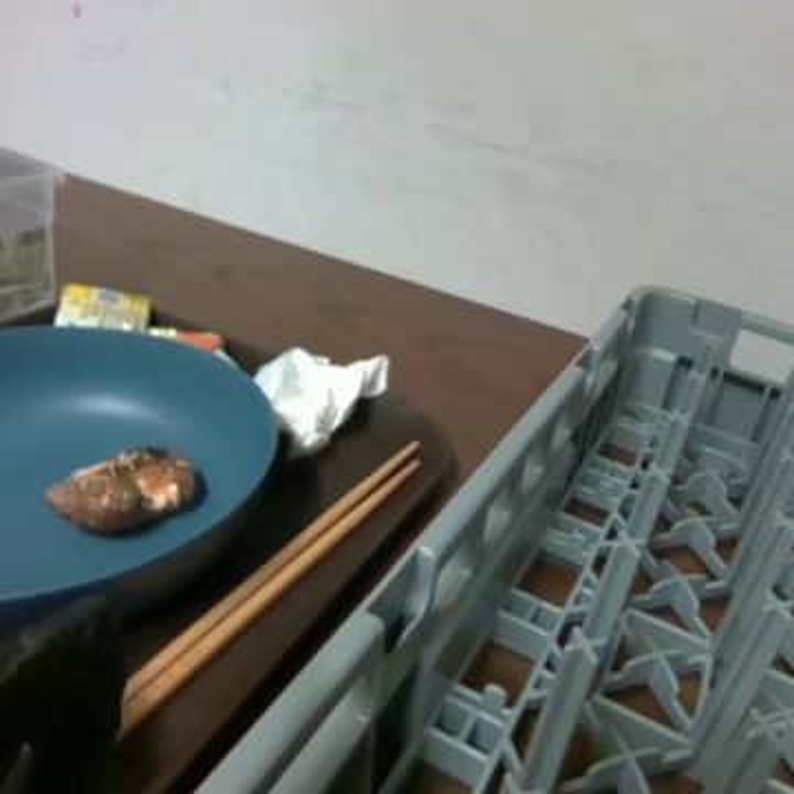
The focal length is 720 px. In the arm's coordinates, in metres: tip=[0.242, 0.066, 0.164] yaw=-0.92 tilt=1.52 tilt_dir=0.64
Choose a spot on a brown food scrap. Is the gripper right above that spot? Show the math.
Brown food scrap: at (120, 495)
Spot straight below the gripper: below the image
Error right in the image ≈ -0.146 m
Error up in the image ≈ 0.190 m
Image right, in the arm's axes = (cos(yaw), sin(yaw)) = (cos(-0.92), sin(-0.92)) = (0.606, -0.796)
Image up, in the arm's axes = (-sin(yaw), cos(yaw)) = (0.796, 0.606)
Move = error right · image right + error up · image up = -0.146 · (0.606, -0.796) + 0.190 · (0.796, 0.606) = (0.063, 0.231) m
Goal = tip + move = (0.242, 0.066) + (0.063, 0.231) = (0.305, 0.297) m
Length of the move = √(0.063² + 0.231²) = 0.239 m
Lined up (within 0.02 m)? 0.239 ≥ 0.02, so no
